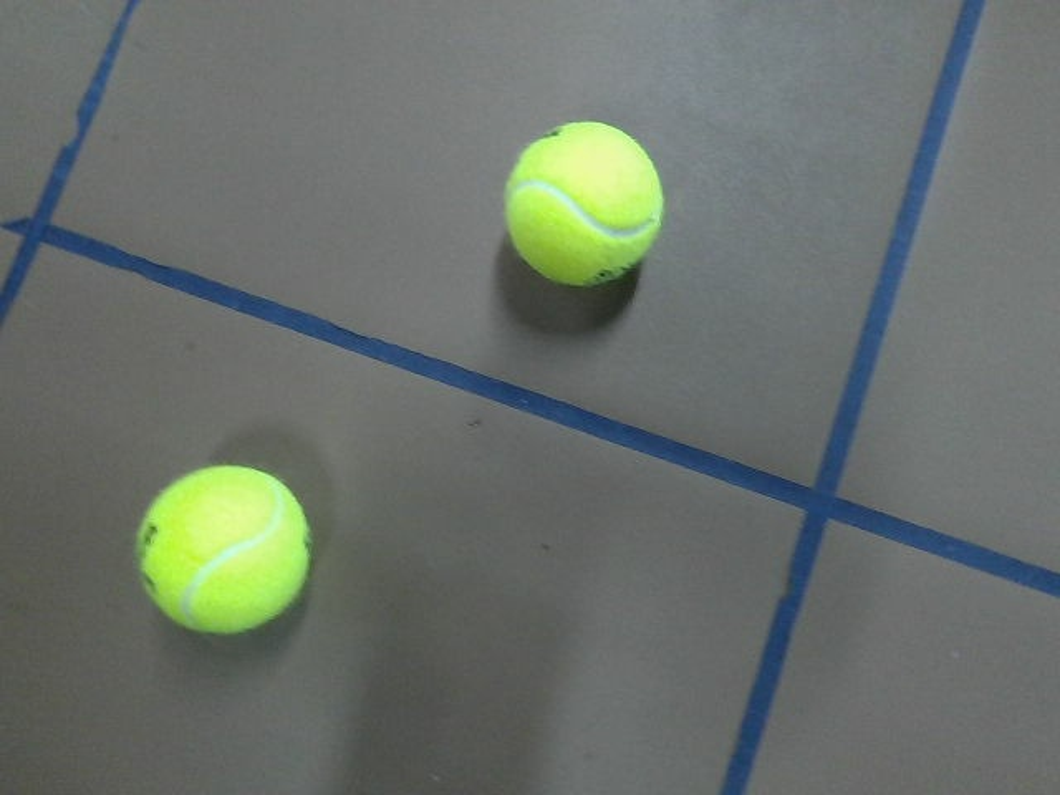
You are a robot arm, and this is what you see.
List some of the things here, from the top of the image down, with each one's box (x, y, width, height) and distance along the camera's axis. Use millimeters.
- yellow tennis ball: [505, 121, 159, 166]; 292 mm
- yellow tennis ball: [136, 465, 175, 169]; 288 mm

